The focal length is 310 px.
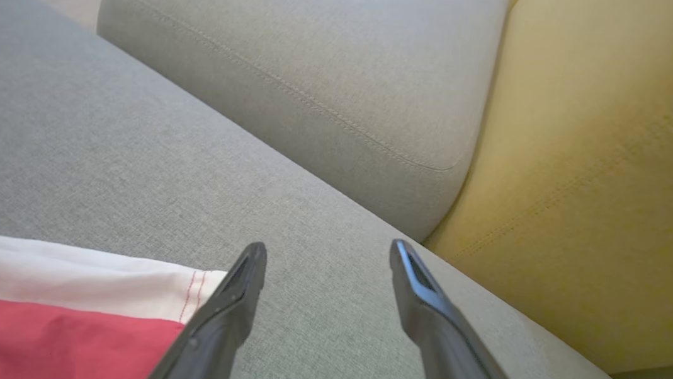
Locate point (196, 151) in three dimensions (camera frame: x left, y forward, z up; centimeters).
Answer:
(11.4, 25.2, 3.1)

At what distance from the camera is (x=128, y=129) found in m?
0.241

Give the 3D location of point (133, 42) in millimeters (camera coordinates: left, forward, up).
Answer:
(261, 405, 189)

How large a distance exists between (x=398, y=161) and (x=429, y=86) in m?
0.104

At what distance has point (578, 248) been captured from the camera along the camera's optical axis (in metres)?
0.298

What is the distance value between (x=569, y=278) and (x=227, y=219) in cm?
34.3

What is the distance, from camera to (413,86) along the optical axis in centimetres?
40.4

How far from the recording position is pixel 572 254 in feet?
0.997

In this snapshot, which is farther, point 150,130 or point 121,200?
point 150,130

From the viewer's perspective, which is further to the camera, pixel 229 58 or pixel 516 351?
pixel 229 58

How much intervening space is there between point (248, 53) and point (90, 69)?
0.574 ft

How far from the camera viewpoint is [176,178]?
8.93 inches

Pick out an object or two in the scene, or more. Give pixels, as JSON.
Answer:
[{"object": "yellow upholstery", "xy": [612, 163]}]

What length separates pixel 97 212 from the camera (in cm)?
18.6

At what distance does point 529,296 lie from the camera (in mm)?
351

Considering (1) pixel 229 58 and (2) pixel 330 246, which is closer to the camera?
(2) pixel 330 246

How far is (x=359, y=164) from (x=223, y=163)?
18.9cm

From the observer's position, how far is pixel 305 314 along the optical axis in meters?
0.190
